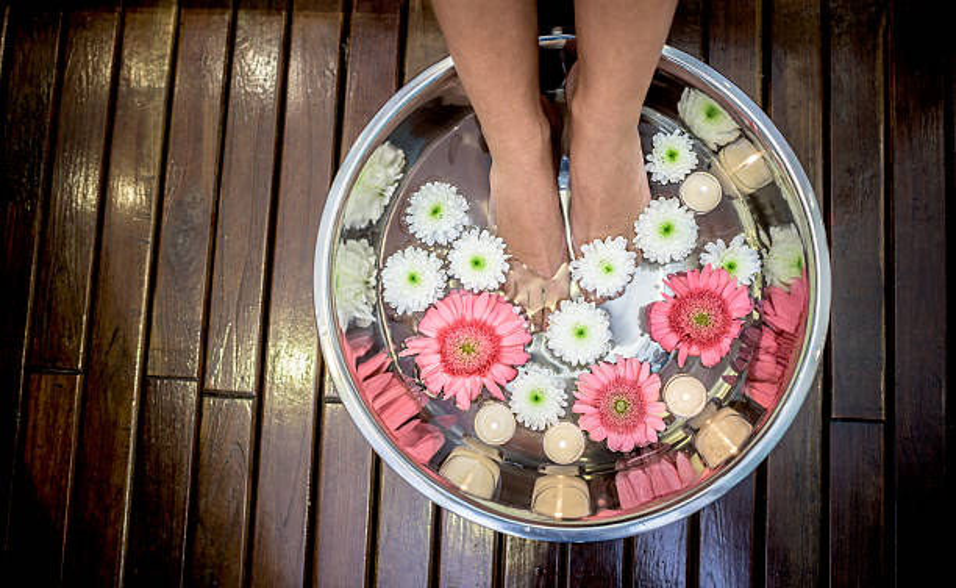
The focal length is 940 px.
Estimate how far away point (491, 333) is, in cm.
81.8
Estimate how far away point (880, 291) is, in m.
0.813
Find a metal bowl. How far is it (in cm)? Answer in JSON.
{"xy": [525, 463], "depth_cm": 79.8}
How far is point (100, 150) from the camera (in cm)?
86.8
